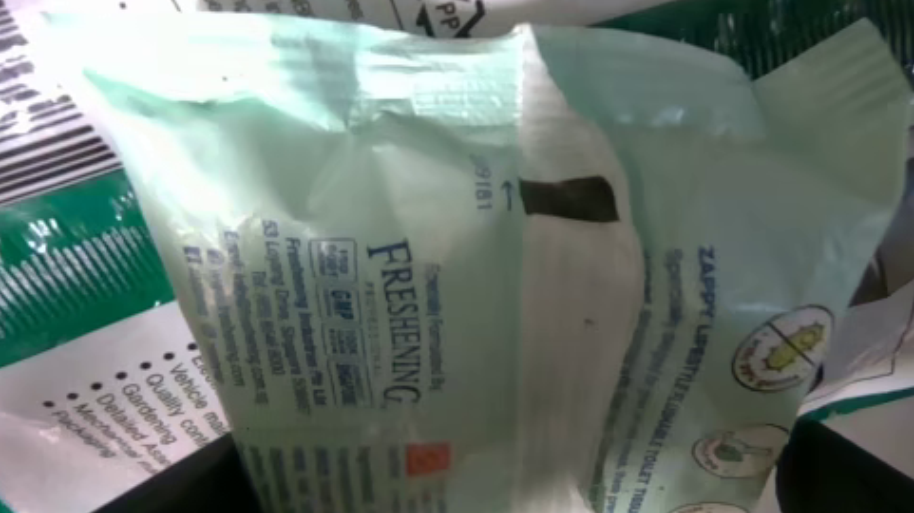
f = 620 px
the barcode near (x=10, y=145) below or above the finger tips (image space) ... above
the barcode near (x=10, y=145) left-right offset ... left by 6.4 cm
